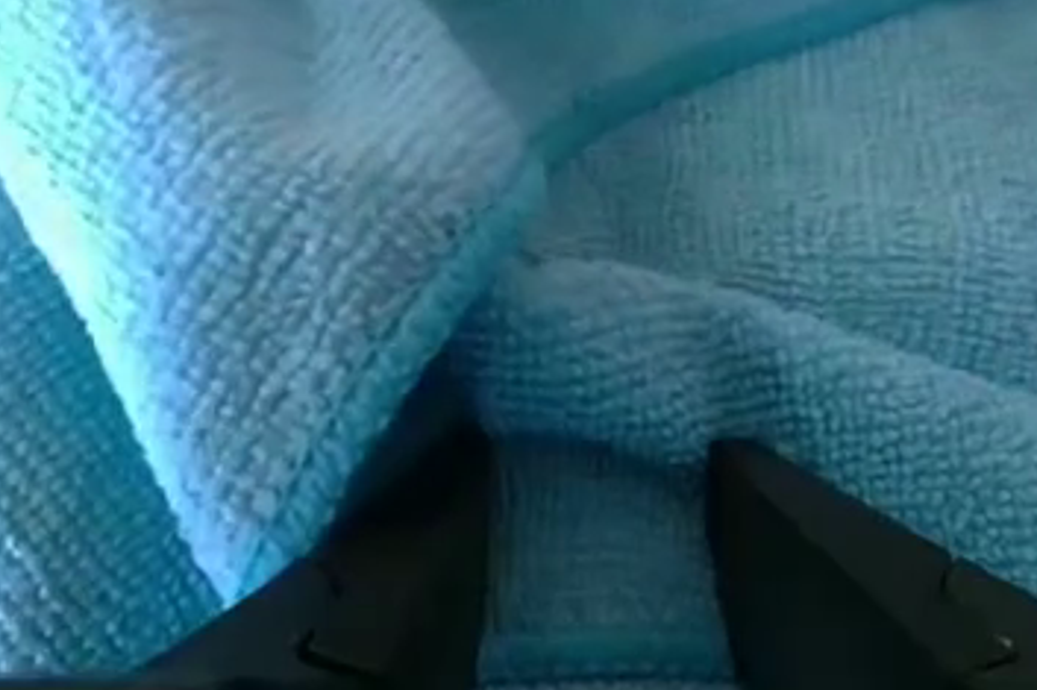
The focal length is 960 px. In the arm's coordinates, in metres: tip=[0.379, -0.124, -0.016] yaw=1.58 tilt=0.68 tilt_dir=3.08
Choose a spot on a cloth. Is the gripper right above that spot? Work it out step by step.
Cloth: pixel (591, 488)
Going straight down, the gripper lands at: (612, 485)
Offset right in the image ≈ -0.003 m
Offset up in the image ≈ -0.001 m
Image right, in the arm's axes = (cos(yaw), sin(yaw)) = (cos(1.58), sin(1.58)) = (-0.009, 1.000)
Image up, in the arm's axes = (-sin(yaw), cos(yaw)) = (-1.000, -0.009)
Move = offset right × image right + offset up × image up = -0.003 × (-0.009, 1.000) + (-0.001) × (-1.000, -0.009) = (0.001, -0.003) m
Target = tip + move = (0.379, -0.124) + (0.001, -0.003) = (0.380, -0.127) m
Length of the move = √(0.001² + (-0.003)²) = 0.003 m
Lined up (within 0.02 m)? 0.003 < 0.02, so yes
